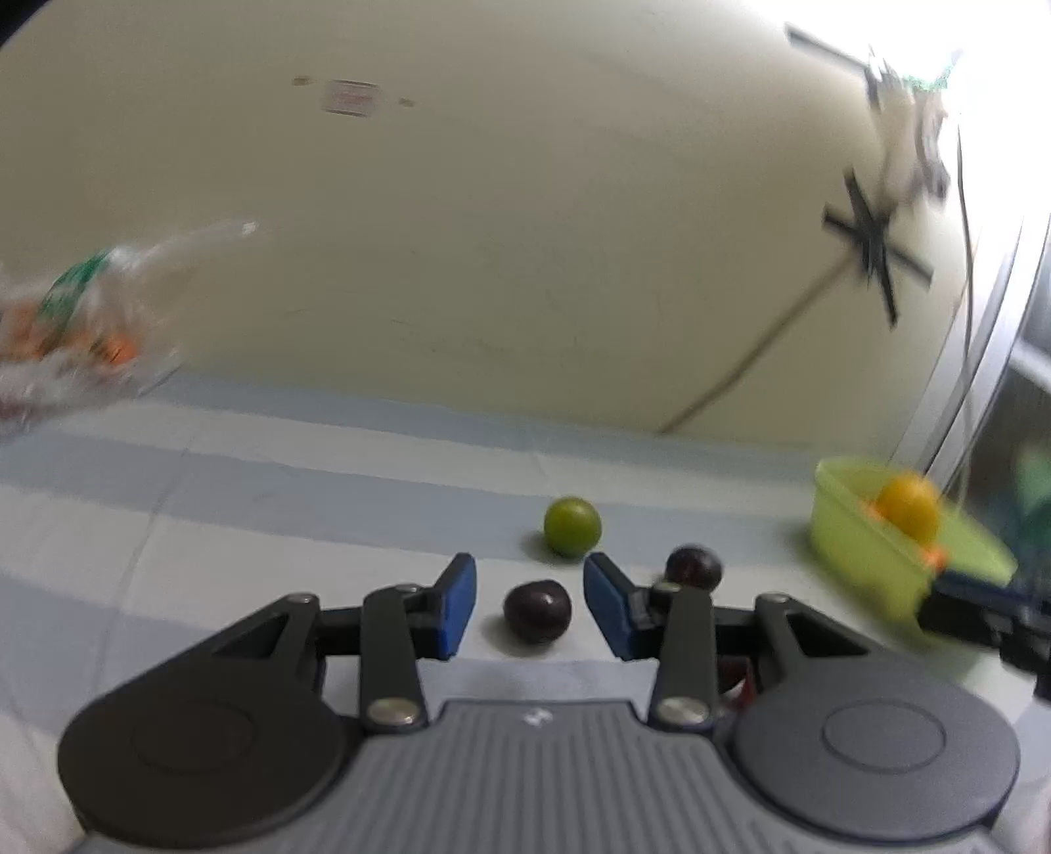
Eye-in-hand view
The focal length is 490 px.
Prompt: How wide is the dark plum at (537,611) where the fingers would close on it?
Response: 2.7 cm

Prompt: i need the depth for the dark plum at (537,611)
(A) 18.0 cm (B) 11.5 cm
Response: A

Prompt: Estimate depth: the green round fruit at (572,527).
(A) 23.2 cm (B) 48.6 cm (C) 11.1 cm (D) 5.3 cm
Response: A

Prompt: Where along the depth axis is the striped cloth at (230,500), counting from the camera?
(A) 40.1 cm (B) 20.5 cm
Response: B

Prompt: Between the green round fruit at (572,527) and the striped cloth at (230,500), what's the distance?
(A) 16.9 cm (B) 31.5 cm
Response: A

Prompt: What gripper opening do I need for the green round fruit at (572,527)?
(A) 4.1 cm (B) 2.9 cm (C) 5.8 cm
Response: B

